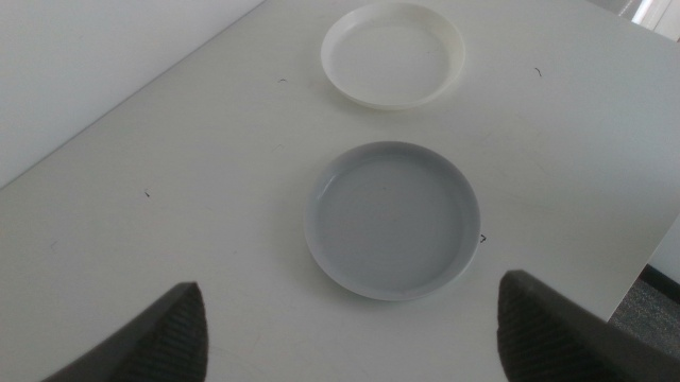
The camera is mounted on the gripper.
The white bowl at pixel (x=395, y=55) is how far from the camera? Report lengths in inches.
26.7

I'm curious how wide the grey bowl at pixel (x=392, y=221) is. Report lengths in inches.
7.1

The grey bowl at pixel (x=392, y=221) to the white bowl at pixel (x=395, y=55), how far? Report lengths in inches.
10.7

